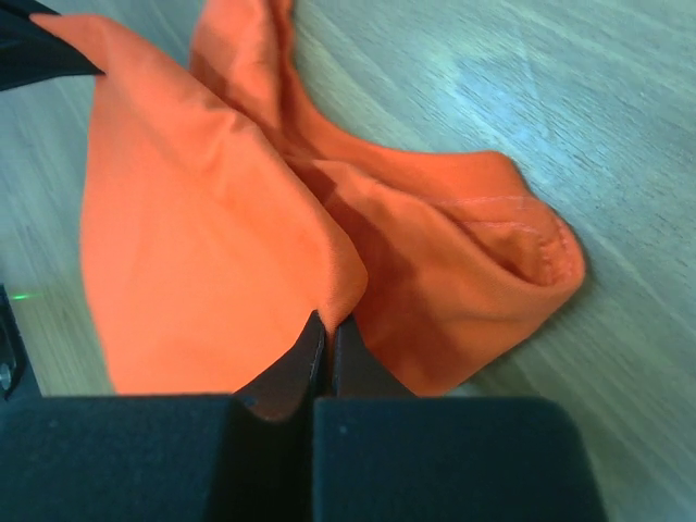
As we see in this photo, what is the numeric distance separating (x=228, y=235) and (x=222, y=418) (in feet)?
0.582

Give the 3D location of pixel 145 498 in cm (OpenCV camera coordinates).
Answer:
(-1.4, 1.6, 3.0)

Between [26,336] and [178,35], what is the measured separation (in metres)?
0.360

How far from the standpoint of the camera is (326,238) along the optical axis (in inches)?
6.13

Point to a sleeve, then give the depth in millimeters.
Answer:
(500, 261), 146 millimeters

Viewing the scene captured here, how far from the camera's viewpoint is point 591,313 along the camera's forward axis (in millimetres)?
141

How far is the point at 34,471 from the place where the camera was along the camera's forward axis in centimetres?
3.1

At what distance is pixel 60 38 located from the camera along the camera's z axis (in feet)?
0.650

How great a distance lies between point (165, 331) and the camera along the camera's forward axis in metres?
0.243

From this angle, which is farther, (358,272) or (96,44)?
(96,44)

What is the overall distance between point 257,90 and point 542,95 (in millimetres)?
120

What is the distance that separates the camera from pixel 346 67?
0.194 m

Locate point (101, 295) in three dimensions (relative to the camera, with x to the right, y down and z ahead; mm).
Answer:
(-163, 20, 280)

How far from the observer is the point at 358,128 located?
0.191m

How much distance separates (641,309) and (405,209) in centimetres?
8.2

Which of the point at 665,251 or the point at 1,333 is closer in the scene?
the point at 665,251

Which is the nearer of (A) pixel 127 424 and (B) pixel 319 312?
(A) pixel 127 424

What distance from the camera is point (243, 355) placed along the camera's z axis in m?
0.208
